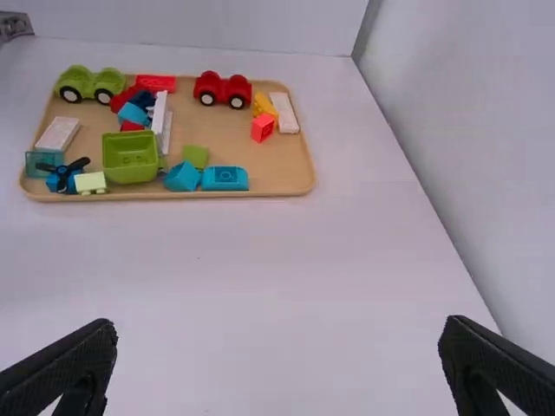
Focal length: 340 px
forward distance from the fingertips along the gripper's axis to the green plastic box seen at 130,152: 37 centimetres
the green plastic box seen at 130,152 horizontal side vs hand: left
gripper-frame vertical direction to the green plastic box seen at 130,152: down
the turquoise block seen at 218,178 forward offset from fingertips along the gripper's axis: 35 centimetres
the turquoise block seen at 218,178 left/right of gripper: left
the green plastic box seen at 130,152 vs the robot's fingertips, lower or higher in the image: higher
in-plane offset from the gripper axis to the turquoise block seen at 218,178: 8 centimetres left, 8 centimetres down
